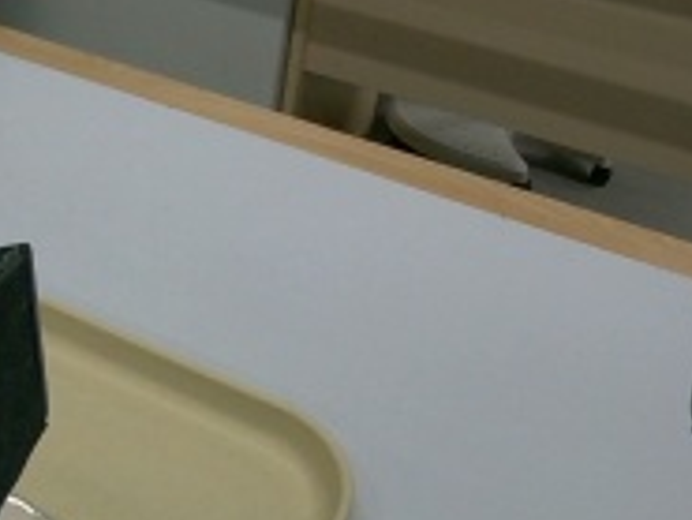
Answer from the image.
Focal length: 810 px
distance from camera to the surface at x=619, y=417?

Approximately 29 cm

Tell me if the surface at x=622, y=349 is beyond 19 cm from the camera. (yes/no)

Yes

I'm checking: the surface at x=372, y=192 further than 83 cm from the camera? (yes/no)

No

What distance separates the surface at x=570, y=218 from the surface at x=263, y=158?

Approximately 18 cm

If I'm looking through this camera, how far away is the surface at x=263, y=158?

Approximately 43 cm

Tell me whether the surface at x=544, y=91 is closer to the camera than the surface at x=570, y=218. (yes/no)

No

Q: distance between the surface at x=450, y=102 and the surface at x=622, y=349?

Approximately 118 cm

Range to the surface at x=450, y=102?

Approximately 147 cm

